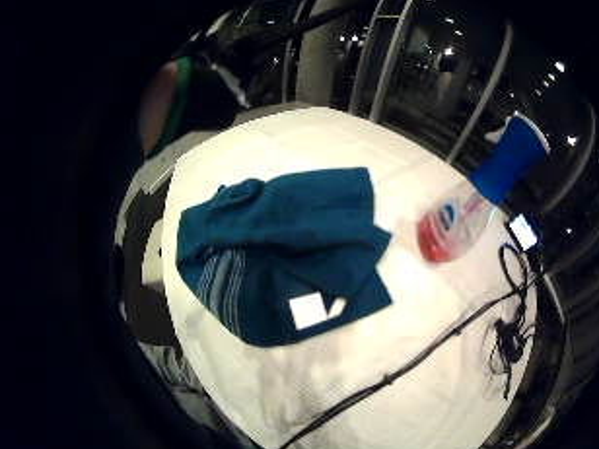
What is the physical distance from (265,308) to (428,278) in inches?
9.81

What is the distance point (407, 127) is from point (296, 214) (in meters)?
2.26

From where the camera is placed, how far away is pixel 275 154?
0.45 m

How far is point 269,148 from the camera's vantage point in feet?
1.57

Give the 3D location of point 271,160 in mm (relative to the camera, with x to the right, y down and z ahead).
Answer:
(-87, -176, 427)

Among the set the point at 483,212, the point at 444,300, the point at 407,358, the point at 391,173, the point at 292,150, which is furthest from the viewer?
the point at 292,150

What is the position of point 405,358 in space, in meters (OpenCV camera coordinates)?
(0.120, 0.179, 0.123)

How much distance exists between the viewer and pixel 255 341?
16.9cm

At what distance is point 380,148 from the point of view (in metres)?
0.43

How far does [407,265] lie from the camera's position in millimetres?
203

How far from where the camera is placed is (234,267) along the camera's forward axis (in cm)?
23.2

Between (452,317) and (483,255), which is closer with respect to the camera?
(452,317)

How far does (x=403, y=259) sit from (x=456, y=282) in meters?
0.11

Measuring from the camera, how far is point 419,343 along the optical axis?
129 mm

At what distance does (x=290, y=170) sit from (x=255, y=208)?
175 millimetres

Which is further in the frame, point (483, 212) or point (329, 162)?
point (329, 162)

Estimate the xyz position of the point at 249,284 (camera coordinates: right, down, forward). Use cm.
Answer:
(-7.5, 8.3, 21.4)

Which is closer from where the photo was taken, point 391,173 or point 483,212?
point 483,212

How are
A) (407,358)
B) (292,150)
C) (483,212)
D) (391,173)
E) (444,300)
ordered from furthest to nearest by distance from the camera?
(292,150) > (391,173) > (444,300) > (407,358) > (483,212)

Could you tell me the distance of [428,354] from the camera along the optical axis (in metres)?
0.11

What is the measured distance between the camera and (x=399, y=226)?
24.7 centimetres

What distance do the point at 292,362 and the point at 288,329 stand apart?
0.04m

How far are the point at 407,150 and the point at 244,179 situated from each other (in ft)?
1.73
